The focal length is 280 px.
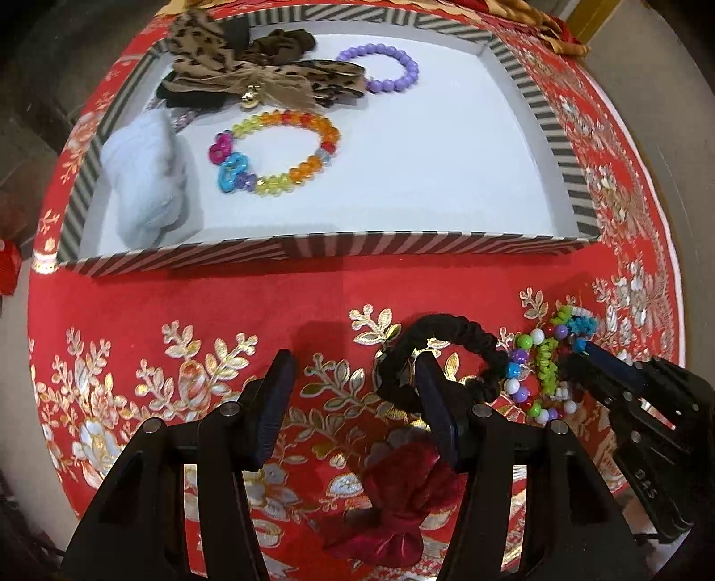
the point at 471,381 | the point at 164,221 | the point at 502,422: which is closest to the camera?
the point at 502,422

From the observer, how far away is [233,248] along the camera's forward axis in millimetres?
103

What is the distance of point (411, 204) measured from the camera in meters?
0.144

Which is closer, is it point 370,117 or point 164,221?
point 164,221

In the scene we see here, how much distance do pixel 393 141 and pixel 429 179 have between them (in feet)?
0.108

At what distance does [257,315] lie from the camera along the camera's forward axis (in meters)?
0.130

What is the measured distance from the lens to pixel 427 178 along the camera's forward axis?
148 millimetres

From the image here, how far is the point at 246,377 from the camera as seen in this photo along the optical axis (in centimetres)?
12.5

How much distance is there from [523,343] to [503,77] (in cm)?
22.9

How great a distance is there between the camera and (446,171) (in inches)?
5.90

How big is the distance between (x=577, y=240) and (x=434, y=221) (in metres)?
0.085

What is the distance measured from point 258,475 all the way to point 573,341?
19.8cm

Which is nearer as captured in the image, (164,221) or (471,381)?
(164,221)

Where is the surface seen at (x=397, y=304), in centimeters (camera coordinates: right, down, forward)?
(2.2, 0.6, 13.7)

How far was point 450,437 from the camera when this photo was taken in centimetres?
7.0

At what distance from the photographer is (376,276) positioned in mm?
138

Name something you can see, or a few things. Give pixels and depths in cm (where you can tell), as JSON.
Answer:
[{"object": "rainbow bracelet", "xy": [277, 151]}, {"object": "pale blue scrunchie", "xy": [143, 178], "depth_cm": 9.5}, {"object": "dark red velvet bow", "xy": [402, 500], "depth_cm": 9.8}, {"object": "beads", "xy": [542, 371], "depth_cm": 13.1}, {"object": "purple bead bracelet", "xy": [389, 67]}, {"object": "striped tray", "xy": [402, 246], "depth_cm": 12.2}]

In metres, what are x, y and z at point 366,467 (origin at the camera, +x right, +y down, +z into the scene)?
(0.006, 0.091, 0.122)
